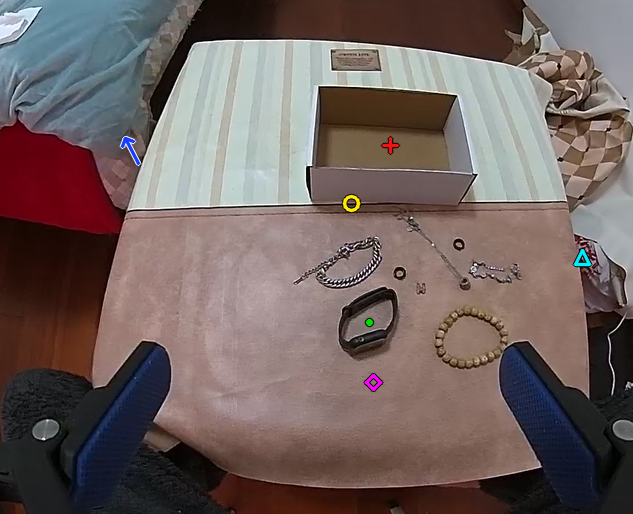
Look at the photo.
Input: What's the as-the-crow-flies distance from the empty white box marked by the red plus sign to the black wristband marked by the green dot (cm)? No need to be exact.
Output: 23 centimetres
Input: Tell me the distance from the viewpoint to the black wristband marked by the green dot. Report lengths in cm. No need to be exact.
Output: 41 centimetres
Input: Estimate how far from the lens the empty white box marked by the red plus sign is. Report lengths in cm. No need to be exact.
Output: 49 centimetres
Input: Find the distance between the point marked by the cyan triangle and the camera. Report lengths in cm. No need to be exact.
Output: 72 centimetres
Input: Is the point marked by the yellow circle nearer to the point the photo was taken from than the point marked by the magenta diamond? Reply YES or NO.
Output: NO
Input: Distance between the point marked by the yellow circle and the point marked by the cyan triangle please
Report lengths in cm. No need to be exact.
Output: 59 centimetres
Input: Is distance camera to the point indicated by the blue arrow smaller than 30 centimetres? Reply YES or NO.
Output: NO
